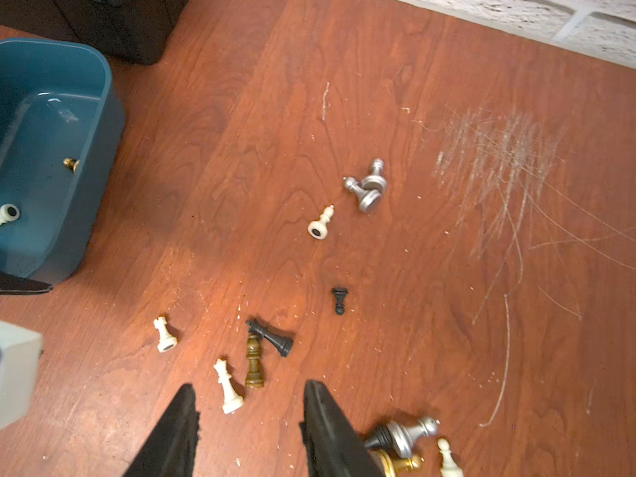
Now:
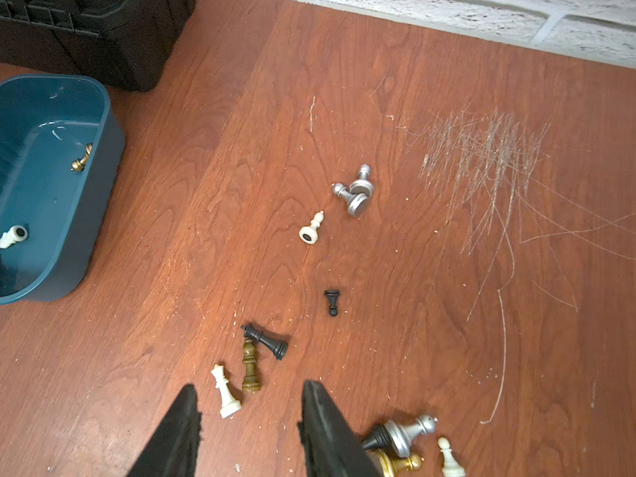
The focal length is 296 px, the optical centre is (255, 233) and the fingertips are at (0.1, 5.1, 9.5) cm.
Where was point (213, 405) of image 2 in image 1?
[215, 400]
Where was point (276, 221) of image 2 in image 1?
[284, 213]
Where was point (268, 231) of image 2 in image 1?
[276, 224]
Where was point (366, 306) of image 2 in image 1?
[373, 305]
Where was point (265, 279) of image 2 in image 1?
[271, 274]
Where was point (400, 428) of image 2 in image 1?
[402, 429]
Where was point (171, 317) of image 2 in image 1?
[172, 308]
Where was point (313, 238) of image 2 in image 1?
[322, 233]
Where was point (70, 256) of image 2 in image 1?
[69, 238]
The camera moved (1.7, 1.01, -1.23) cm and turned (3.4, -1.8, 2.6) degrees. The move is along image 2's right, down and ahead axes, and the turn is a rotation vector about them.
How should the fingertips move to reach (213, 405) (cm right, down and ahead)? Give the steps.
In image 1: (215, 400)
Lens distortion: small
With the camera's turn undone = (215, 400) rotated by (-3.4, 1.8, -2.6) degrees = (231, 425)
Shift in y = 425 − 405 = 20 px
Pixels from centre = 425 − 233 = 192 px
Depth = (focal length × move down − pixels from centre × move ahead) ÷ shift = (296 × 1.01 − 192 × (-1.23)) ÷ 20 = (298.96 − (-236.16)) ÷ 20 = 535.12 ÷ 20 = 26.8 cm
Right of the camera ≈ -3.8 cm
Down from the camera ≈ 14.5 cm
From the fingertips = (right, down, depth) − fingertips = (-3.8, 14.5, 26.8) − (0.1, 5.1, 9.5) = (-3.9, 9.4, 17.3) cm
If I closed now, would that point be between the fingertips? no
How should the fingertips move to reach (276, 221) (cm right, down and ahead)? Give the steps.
In image 1: (284, 213)
Lens distortion: small
With the camera's turn undone = (284, 213) rotated by (-3.4, 1.8, -2.6) degrees = (293, 229)
Shift in x = 293 − 276 = 17 px
Pixels from centre = 293 − 255 = 38 px
Depth = (focal length × move right − pixels from centre × move ahead) ÷ shift = (296 × 1.7 − 38 × (-1.23)) ÷ 17 = (503.2 − (-46.74)) ÷ 17 = 549.94 ÷ 17 = 32.3 cm
Right of the camera = (x − centre x) × depth ÷ focal length = (276 − 255) × 32.3 ÷ 296 = 2.3 cm
Down from the camera = (y − centre y) × depth ÷ focal length = (221 − 233) × 32.3 ÷ 296 = -1.3 cm
From the fingertips = (right, down, depth) − fingertips = (2.3, -1.3, 32.3) − (0.1, 5.1, 9.5) = (2.2, -6.4, 22.8) cm
If I closed now, would that point be between the fingertips? no
